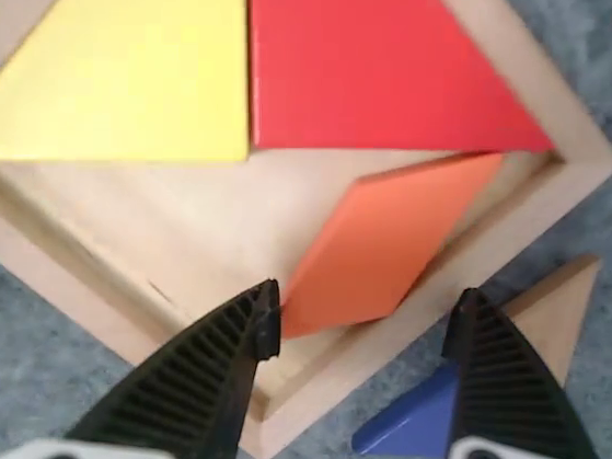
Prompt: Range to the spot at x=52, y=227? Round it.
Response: About 5 in.

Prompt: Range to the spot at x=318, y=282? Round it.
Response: About 5 in.

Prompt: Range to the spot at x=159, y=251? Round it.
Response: About 5 in.

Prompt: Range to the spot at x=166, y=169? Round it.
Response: About 5 in.

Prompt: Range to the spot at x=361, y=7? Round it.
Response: About 4 in.

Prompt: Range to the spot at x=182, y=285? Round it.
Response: About 5 in.

